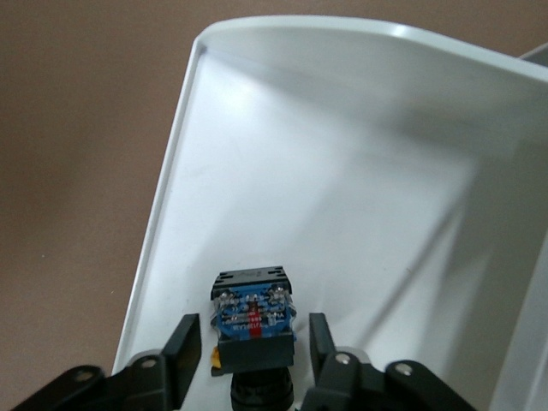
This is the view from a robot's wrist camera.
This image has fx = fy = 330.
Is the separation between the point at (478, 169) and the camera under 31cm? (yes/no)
yes

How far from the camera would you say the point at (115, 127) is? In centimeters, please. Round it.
24cm

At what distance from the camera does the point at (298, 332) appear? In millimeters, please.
200mm

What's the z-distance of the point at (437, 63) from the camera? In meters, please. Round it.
0.13m

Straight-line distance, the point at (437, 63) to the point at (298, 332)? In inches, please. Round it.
6in

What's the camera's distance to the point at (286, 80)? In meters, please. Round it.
0.18m

